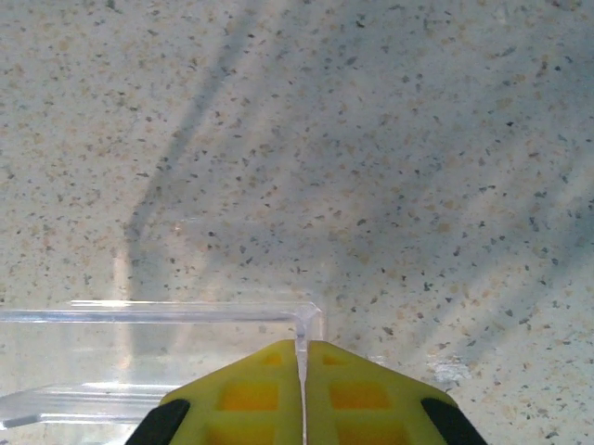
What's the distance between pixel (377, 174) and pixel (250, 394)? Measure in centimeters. about 9 centimeters
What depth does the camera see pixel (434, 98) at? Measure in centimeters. about 13 centimeters
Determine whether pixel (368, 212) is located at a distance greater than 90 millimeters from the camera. yes
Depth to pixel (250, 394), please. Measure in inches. about 3 inches
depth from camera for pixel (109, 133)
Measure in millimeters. about 151 millimeters
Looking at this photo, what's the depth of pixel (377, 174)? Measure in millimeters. about 134 millimeters
